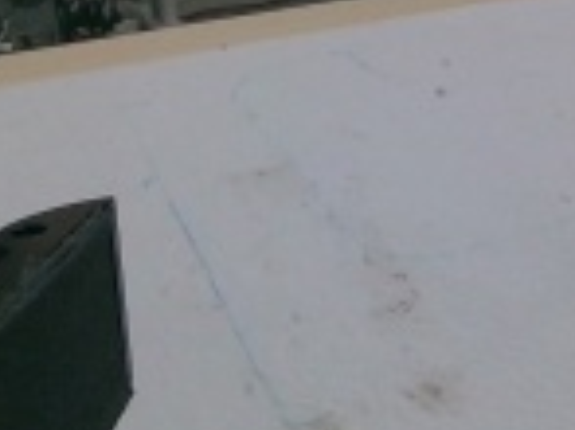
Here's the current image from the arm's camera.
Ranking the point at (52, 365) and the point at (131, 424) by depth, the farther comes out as the point at (131, 424).
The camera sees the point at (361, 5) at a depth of 53.9 centimeters.
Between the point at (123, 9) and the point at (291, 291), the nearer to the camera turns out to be the point at (291, 291).
